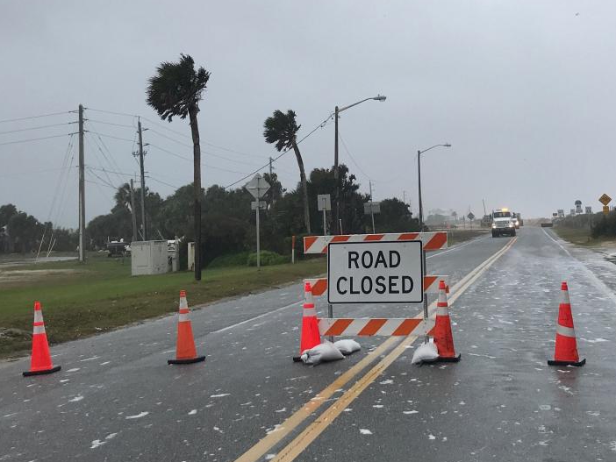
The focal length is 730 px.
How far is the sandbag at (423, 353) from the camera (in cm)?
818.8
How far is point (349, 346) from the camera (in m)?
9.023
